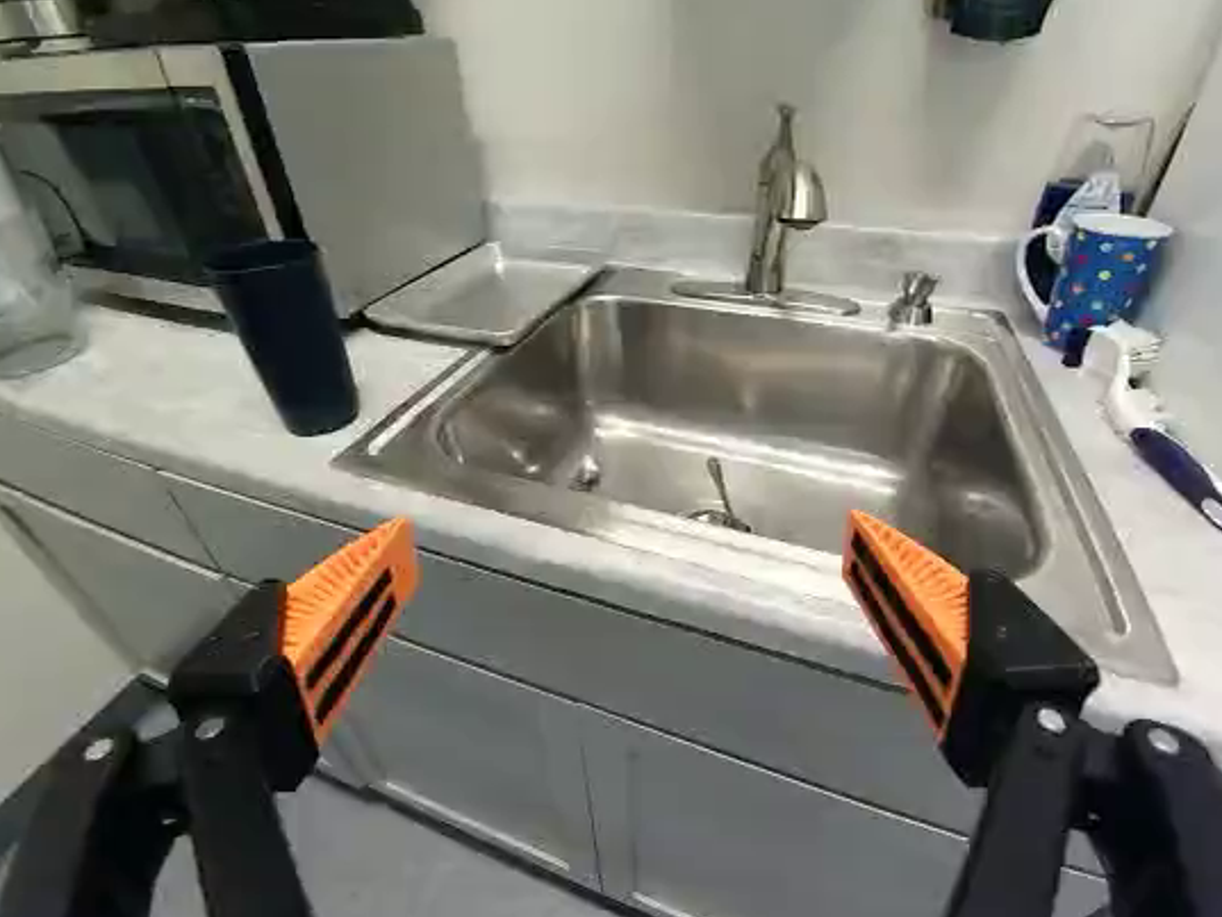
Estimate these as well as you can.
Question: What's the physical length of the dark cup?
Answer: Roughly 18.5 cm

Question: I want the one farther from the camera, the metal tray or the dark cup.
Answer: The metal tray

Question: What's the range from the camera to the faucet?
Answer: Roughly 52.1 cm

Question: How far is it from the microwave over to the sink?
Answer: Roughly 69.6 cm

